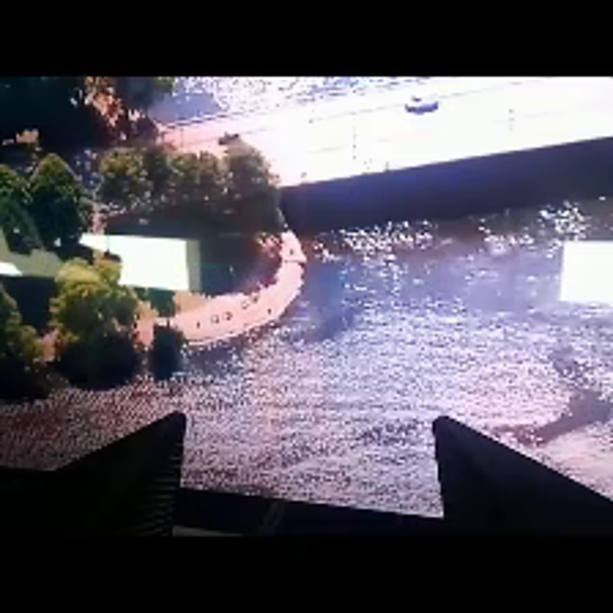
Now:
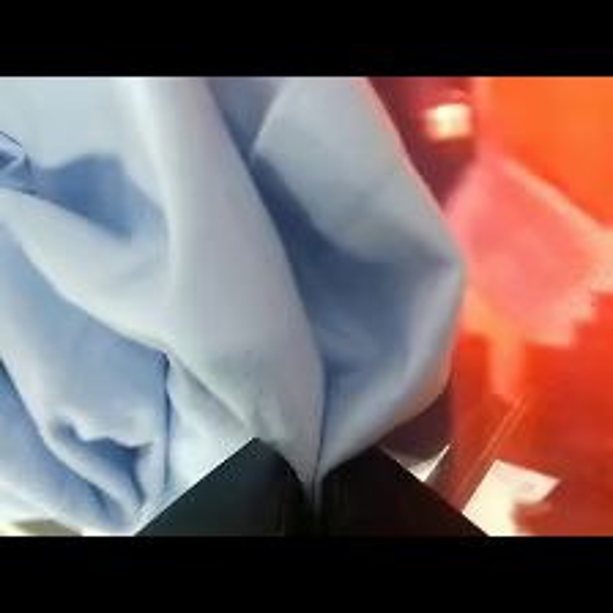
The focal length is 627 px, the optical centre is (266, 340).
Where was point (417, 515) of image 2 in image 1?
on the gripper
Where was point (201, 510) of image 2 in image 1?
on the gripper
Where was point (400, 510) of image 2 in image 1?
on the gripper
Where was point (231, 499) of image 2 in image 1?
on the gripper
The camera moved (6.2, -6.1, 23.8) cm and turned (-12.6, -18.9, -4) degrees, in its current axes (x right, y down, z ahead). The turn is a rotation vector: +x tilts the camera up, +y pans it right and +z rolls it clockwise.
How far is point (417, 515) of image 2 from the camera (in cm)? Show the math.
Same point in image 1: it moves with the camera, so can't triangulate
Depth ≈ 10.7 cm
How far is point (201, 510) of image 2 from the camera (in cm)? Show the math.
Same point in image 1: it moves with the camera, so can't triangulate
Depth ≈ 10.8 cm
